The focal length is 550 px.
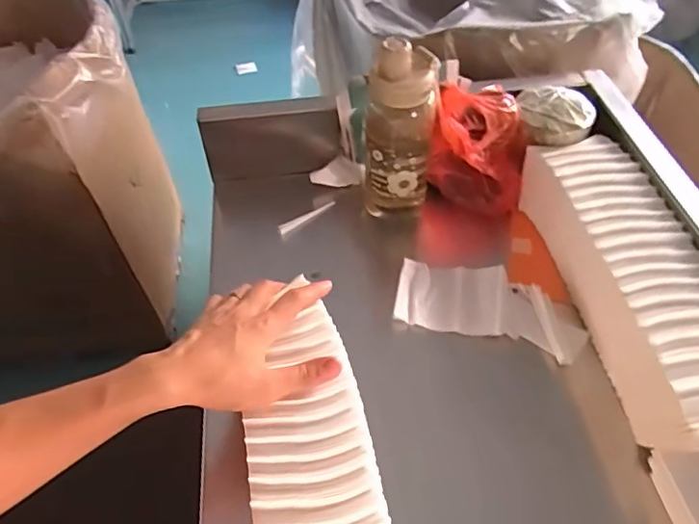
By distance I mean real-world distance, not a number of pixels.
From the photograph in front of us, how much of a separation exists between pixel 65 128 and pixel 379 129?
29.78 inches

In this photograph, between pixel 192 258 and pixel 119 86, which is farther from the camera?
pixel 192 258

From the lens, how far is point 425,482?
55.7 cm

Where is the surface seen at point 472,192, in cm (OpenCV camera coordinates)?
(15.5, -8.8, 69.9)

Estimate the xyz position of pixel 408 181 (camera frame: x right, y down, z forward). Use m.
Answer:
(0.072, -0.097, 0.669)

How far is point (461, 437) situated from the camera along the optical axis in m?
0.57

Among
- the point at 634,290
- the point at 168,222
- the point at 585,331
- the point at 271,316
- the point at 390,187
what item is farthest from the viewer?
the point at 168,222

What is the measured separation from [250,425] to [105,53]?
101.7 centimetres

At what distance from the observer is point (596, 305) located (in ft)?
1.82

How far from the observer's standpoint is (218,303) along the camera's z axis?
19.22 inches

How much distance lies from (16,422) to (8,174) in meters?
0.83

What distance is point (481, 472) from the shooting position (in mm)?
550

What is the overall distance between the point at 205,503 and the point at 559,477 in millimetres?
340

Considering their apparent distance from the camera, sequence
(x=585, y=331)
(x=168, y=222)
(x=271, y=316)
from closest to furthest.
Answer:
1. (x=271, y=316)
2. (x=585, y=331)
3. (x=168, y=222)

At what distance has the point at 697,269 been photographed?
0.53 meters

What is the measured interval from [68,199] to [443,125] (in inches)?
32.03

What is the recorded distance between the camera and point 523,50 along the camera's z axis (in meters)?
0.78

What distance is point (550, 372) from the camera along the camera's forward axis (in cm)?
56.5

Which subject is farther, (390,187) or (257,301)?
(390,187)

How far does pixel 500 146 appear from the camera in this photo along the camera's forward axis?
664 mm

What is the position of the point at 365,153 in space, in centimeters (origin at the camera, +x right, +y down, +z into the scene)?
(2.1, -14.2, 72.6)

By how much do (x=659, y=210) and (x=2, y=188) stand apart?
3.624 ft

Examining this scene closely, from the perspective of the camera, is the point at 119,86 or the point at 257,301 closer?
the point at 257,301
